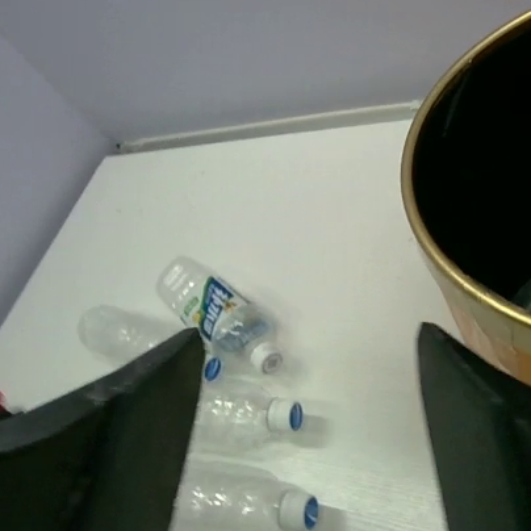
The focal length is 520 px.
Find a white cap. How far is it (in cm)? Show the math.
Position in the image: (297, 506)
Opposite edges: (279, 511), (318, 511)
Span in the image = 318 − 279 = 39 px
True span ≈ 3.3 cm
Depth = focal length × true span ÷ span in the image = 520 × 3.3 ÷ 39 = 44.0 cm
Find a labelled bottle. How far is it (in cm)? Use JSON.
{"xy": [237, 330], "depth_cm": 52.8}
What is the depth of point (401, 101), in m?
0.731
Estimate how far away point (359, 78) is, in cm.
71.9
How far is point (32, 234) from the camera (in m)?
0.876
